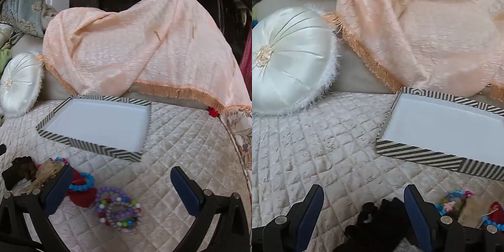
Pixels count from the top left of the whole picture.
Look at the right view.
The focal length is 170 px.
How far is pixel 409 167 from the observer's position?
0.880ft

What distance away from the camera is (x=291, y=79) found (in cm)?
38.2

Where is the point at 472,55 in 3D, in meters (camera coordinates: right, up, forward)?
(0.266, 0.205, 0.380)

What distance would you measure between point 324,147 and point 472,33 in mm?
502

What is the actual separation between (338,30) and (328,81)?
16.9 centimetres

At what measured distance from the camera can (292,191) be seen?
228 mm

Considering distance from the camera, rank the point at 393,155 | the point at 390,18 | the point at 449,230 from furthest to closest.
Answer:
the point at 390,18 → the point at 393,155 → the point at 449,230

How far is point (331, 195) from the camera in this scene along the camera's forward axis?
0.225 m

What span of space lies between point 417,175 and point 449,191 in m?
0.060

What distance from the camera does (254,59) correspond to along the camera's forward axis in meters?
0.380

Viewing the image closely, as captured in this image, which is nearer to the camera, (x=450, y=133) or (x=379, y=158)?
(x=379, y=158)

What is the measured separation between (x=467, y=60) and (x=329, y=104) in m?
0.413

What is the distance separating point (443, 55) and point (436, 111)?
0.169 m

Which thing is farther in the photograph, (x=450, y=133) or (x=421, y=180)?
(x=450, y=133)

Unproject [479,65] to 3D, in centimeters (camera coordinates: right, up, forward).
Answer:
(28.3, 17.6, 37.6)

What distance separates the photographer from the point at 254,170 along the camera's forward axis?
0.258 metres

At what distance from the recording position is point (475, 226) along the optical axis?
0.467 ft

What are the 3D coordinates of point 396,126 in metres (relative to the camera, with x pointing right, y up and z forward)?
(0.040, 0.000, 0.357)

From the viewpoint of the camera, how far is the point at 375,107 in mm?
435

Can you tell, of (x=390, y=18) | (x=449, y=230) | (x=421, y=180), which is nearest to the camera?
(x=449, y=230)

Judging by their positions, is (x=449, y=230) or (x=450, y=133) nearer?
(x=449, y=230)

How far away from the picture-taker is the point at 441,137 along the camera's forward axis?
0.326m

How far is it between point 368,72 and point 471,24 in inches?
14.69
